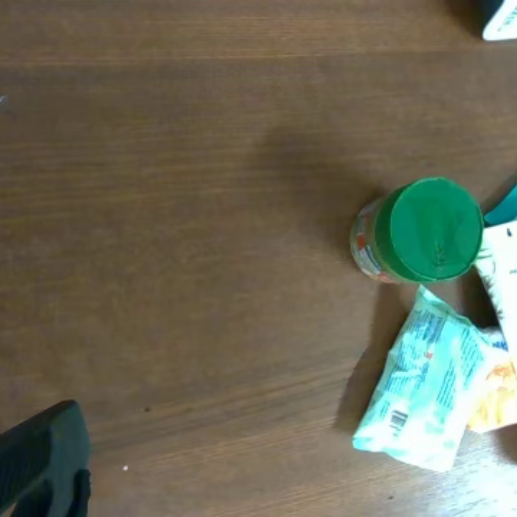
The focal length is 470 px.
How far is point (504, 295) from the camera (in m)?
0.369
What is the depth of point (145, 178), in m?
0.339
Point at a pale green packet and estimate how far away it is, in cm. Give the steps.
Location: (412, 424)
Endpoints: (399, 459), (460, 316)
Apparent size = sqrt((460 - 399)^2 + (459 - 316)^2) = 155 px
Physical size: about 11.7 cm
Distance = focal length * physical size / apparent size = 470 * 11.7 / 155 = 35.5 cm
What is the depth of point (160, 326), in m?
0.333
